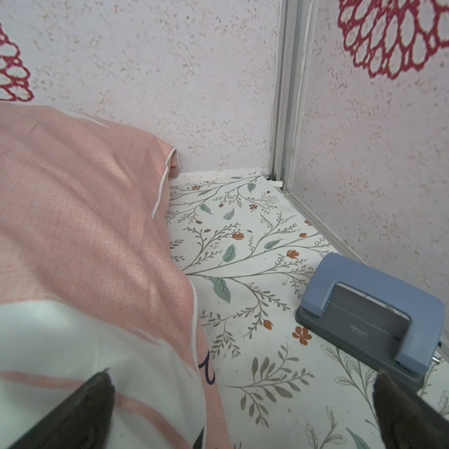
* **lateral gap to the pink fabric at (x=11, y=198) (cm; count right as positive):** -13.7
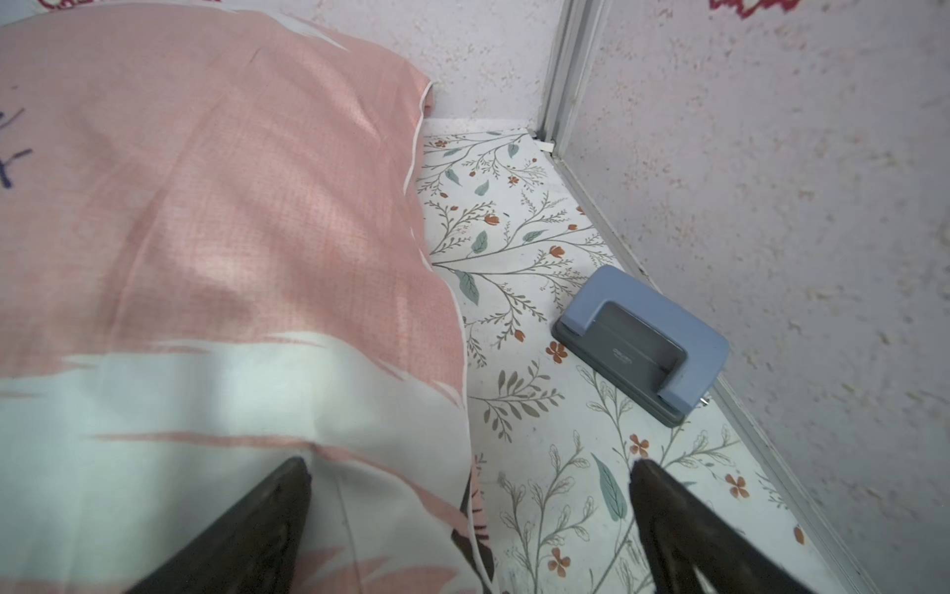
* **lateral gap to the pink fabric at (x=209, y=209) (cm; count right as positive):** -9.3
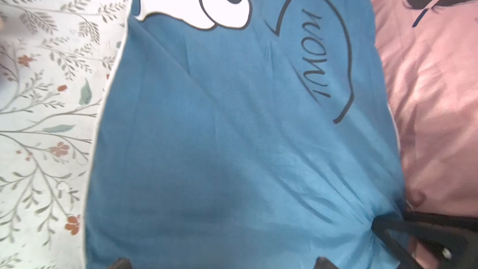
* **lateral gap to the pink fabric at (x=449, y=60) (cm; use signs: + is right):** 26.9
